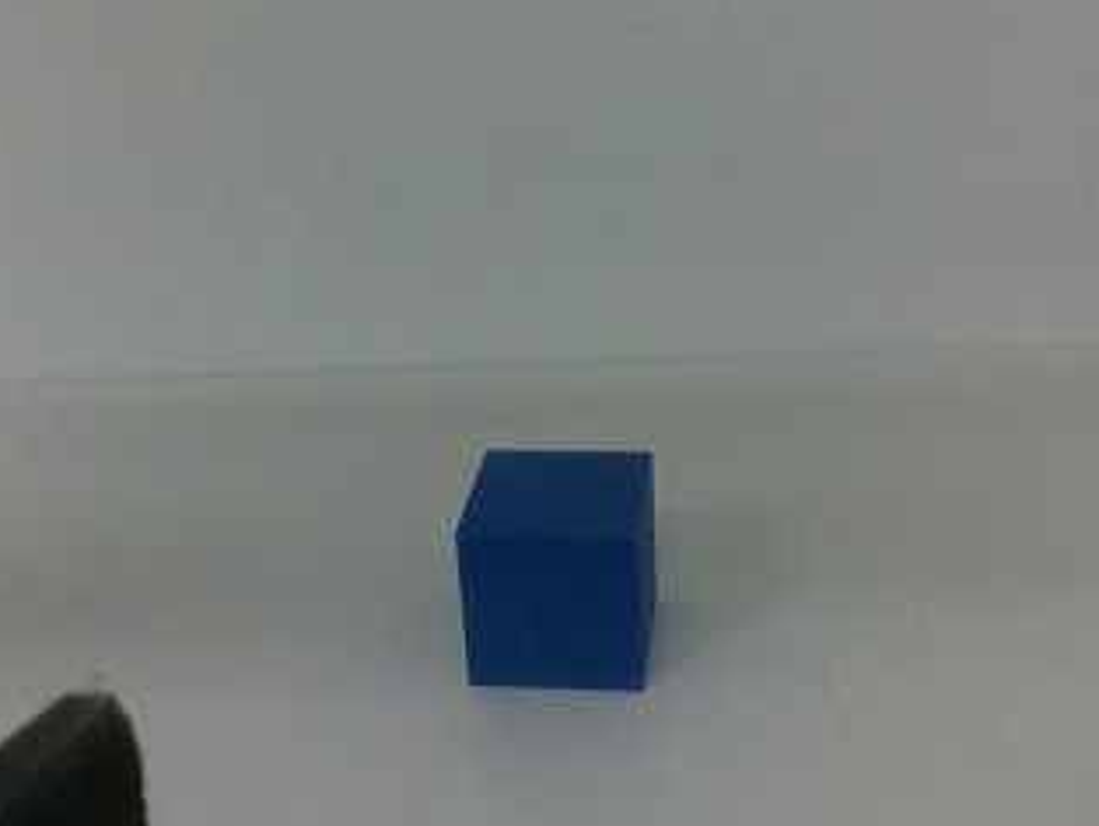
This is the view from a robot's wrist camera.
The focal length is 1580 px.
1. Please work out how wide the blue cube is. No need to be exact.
My estimate is 5 cm.
